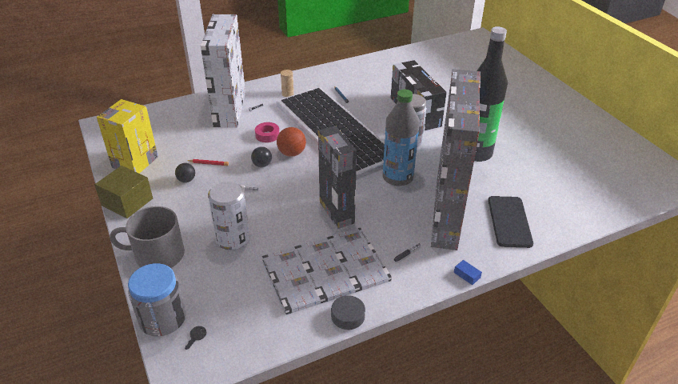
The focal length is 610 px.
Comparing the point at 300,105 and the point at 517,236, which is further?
the point at 300,105

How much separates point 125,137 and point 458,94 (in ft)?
2.251

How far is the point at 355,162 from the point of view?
1123mm

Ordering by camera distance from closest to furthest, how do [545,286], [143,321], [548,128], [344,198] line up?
[143,321]
[344,198]
[548,128]
[545,286]

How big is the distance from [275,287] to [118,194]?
14.74 inches

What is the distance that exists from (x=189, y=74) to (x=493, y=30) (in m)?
1.739

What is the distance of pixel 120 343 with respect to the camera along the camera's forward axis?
190.0cm

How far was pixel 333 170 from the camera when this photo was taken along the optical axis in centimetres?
113.6

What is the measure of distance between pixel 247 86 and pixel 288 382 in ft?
2.841

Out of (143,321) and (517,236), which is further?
(517,236)

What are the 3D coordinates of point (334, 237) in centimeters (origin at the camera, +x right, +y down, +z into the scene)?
(-0.9, 8.7, 118.0)

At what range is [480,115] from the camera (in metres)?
1.304

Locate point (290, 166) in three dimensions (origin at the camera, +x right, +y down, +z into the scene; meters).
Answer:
(-0.108, -0.056, 1.365)

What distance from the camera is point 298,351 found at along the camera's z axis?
996 mm

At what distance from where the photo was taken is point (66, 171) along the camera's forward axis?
100.30 inches

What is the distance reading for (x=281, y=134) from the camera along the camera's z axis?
1.356 meters

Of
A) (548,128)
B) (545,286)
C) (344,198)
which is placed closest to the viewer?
(344,198)

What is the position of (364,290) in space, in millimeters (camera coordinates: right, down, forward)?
(45, 177, 1093)

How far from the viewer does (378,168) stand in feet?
4.433

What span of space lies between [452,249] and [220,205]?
17.56 inches

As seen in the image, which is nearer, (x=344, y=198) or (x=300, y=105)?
(x=344, y=198)

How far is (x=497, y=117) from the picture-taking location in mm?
1313

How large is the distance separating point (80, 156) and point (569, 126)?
2.027 metres
